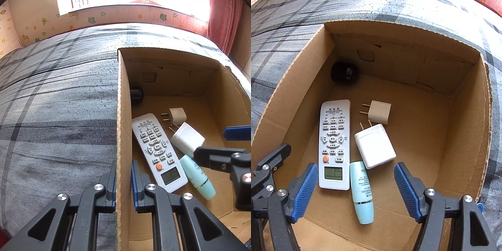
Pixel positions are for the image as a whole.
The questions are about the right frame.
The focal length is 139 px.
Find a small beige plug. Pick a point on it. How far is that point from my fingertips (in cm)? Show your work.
Where the fingertips would meet: at (358, 167), depth ≈ 12.9 cm
Small beige plug: at (379, 112), depth ≈ 19.0 cm
Forward = object depth − fingertip depth = 19.0 − 12.9 = 6.1 cm
Right of the fingertips ≈ 3.0 cm
Down from the fingertips ≈ -5.9 cm
Distance = √(forward² + right² + down²) = √(6.1² + 3.0² + (-5.9)²) = 9.0 cm
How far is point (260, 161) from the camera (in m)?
0.124
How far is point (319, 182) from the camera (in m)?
0.190
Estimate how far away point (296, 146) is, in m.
0.195
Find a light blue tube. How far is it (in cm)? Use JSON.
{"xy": [361, 191], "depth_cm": 16.5}
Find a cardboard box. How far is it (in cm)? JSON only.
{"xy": [288, 98], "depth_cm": 14.7}
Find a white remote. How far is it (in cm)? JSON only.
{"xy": [334, 143], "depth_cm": 19.6}
